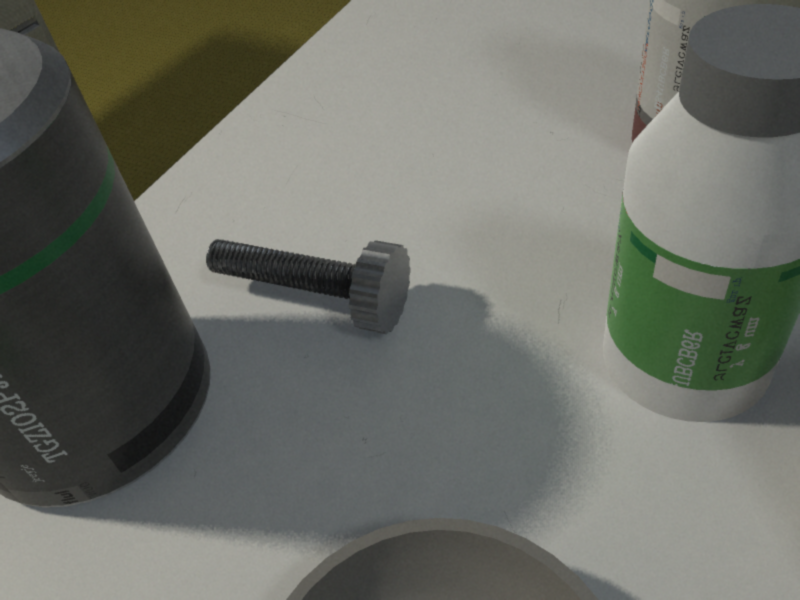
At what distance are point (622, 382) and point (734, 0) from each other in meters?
0.121

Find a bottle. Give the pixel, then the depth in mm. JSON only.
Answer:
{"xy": [712, 224], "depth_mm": 157}

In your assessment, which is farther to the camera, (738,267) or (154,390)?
(154,390)

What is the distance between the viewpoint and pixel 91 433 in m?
0.190

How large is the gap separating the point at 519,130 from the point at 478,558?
0.192m

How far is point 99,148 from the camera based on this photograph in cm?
17.1

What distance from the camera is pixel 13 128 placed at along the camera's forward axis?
14.5 centimetres

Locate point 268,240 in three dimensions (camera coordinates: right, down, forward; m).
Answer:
(-0.050, -0.023, 0.280)

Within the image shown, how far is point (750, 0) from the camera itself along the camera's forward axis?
8.82 inches

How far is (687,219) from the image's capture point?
16.0cm

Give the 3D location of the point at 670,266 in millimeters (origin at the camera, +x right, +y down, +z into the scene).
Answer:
(62, -8, 171)

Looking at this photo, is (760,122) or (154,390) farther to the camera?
(154,390)

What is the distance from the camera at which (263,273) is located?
0.245 meters

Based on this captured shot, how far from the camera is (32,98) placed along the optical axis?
15.1 centimetres

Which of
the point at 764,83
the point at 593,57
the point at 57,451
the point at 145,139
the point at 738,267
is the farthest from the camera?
the point at 145,139

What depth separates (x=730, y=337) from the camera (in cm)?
17.9

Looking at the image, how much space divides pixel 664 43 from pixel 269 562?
206 mm

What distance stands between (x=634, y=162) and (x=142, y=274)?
4.87 inches
